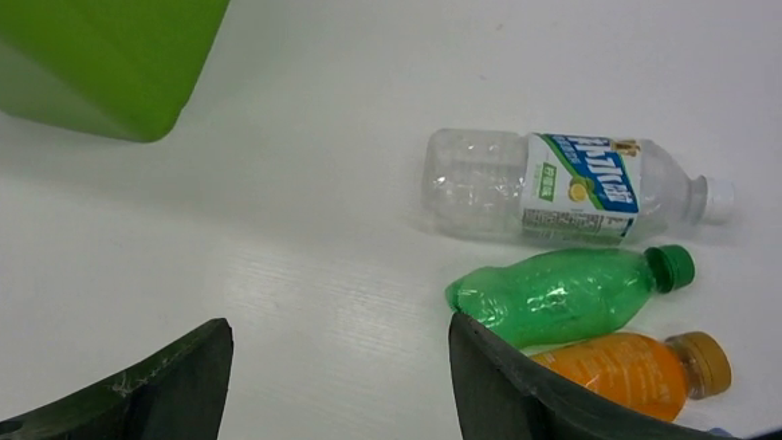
If you slide a card upward over the picture from the bottom, which of the green cap at (672,267) or the white cap at (718,200) disappears sooner? Answer: The green cap.
When the white cap at (718,200) is dragged toward the photo's centre, which side of it leads, right or left? Answer: Left.
What sign is the orange cap at (707,364)'s horizontal offset from centre if leftward counts as positive, negative or positive? Answer: Negative.
Seen from the wrist camera, if a straight sideways move brings the gripper against the green cap at (672,267), which side of the green cap at (672,267), left or right, gets touched? Answer: Left.
If you cropped rows off the bottom of the photo one at a time, which of the white cap at (718,200) or the orange cap at (707,364) would disappear first? Answer: The orange cap.
